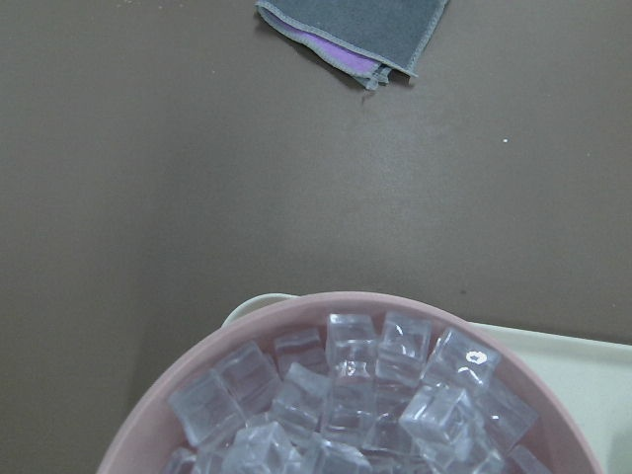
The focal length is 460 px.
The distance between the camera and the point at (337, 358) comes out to 203 millimetres.
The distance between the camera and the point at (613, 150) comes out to 340 millimetres.
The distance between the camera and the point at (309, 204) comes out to 315 millimetres.
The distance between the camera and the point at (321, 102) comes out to 343 millimetres.
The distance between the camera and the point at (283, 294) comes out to 280 millimetres.
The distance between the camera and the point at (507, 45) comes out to 368 millimetres.
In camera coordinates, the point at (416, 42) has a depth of 358 millimetres.
